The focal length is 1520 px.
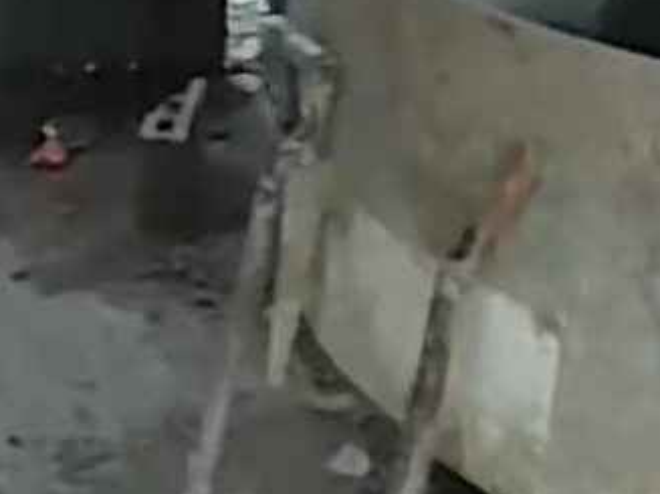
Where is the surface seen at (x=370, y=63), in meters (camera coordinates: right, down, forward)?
(0.042, -0.191, 1.606)

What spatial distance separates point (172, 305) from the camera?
280.8 cm

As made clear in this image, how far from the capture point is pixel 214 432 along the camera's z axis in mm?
1825

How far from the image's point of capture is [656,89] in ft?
4.32

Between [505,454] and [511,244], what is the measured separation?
9.28 inches

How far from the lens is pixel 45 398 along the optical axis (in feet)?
8.76

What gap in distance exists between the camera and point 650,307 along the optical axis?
139.3cm

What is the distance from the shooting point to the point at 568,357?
1465 mm

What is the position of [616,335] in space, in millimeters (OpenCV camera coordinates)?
(269, 84, 1427)

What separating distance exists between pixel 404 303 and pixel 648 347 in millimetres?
348

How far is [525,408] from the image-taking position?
1512mm

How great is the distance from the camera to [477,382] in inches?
59.95

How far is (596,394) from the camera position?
1.47 meters

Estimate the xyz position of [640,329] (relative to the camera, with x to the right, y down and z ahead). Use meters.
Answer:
(0.288, 0.077, 1.409)

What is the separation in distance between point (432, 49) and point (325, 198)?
13.03 inches

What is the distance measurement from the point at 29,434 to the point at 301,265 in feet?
3.23
